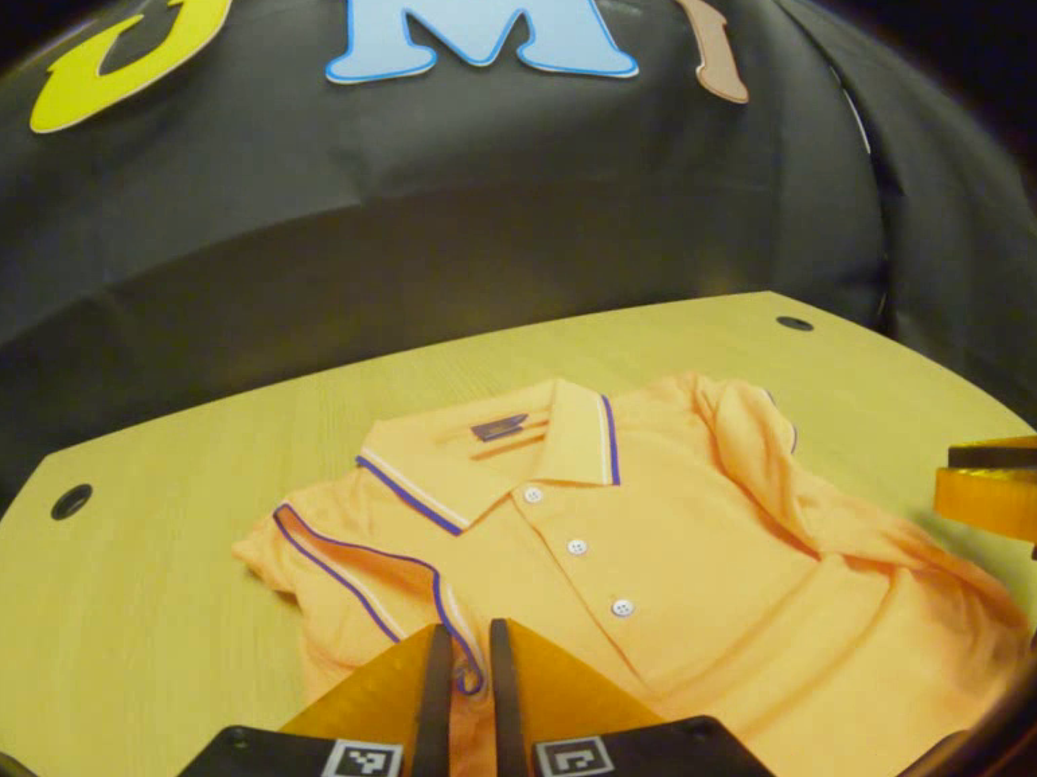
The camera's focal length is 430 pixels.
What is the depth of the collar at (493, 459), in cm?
29.5
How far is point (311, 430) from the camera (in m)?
0.368
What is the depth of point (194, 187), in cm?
34.4
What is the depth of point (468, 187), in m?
0.430
